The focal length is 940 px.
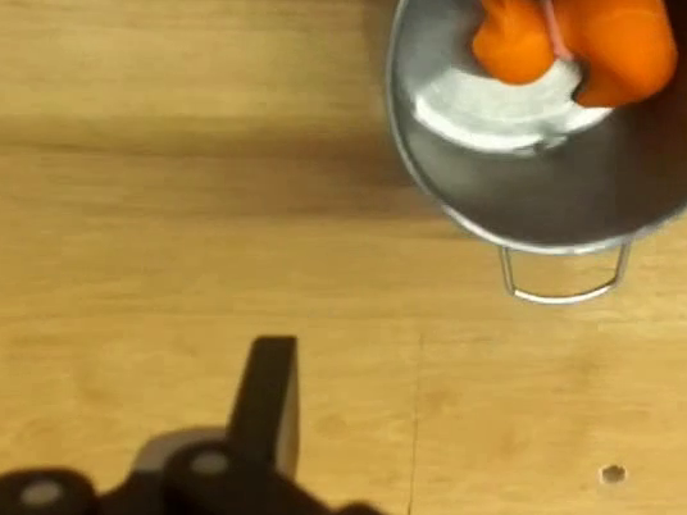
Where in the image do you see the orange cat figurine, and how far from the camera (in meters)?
(620, 28), 0.245 meters

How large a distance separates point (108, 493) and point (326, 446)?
24.1 cm

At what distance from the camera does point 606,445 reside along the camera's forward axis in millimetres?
361

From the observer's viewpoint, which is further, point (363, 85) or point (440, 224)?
point (440, 224)

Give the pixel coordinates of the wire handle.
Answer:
[562, 300]

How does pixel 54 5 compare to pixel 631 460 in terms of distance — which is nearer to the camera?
pixel 54 5

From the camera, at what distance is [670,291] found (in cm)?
33.1

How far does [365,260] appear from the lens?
31.7cm

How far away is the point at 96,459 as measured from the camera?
34.9cm

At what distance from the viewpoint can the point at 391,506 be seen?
0.37 m

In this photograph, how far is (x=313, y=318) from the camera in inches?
12.86

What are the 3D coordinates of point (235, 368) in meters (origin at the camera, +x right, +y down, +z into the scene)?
(-0.038, 0.039, 0.334)

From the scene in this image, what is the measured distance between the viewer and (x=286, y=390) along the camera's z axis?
5.37 inches

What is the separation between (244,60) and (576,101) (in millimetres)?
99

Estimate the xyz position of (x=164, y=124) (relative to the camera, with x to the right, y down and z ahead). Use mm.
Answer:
(-55, -41, 291)

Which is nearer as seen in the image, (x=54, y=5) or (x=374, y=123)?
(x=54, y=5)

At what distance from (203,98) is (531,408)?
0.546 ft

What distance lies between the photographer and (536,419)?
0.35 m
